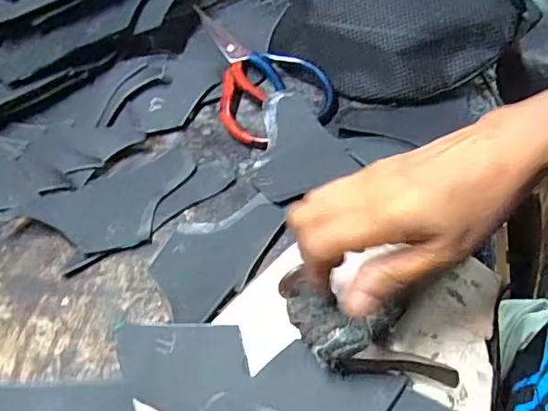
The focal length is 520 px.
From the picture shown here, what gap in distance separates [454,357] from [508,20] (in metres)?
0.298

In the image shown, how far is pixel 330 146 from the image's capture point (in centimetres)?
44.4

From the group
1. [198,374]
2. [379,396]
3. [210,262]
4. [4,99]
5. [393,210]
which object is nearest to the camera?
[393,210]

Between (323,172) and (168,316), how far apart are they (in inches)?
6.37

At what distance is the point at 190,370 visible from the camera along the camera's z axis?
0.329 meters

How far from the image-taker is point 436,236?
0.815 feet

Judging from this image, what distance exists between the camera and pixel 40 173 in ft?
1.564

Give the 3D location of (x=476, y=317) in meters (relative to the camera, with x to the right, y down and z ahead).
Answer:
(0.130, 0.072, 0.320)

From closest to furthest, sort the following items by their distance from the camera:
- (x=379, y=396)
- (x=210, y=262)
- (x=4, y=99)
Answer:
1. (x=379, y=396)
2. (x=210, y=262)
3. (x=4, y=99)

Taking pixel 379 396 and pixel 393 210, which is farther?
pixel 379 396

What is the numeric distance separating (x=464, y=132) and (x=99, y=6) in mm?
366

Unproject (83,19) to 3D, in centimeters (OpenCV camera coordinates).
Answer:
(-16.5, -16.4, 49.4)

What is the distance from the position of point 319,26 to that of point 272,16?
0.063m

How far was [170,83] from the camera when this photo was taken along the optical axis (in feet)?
1.670

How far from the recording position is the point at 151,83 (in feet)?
1.666

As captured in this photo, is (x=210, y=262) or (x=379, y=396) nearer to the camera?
(x=379, y=396)

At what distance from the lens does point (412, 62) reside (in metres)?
0.461

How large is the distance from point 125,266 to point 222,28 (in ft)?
0.877

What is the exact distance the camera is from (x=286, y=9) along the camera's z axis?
0.529 m

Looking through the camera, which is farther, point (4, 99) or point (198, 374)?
point (4, 99)

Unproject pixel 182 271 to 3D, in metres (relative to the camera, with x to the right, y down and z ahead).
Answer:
(-0.066, 0.050, 0.404)

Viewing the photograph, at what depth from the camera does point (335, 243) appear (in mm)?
264

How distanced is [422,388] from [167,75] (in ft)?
1.187
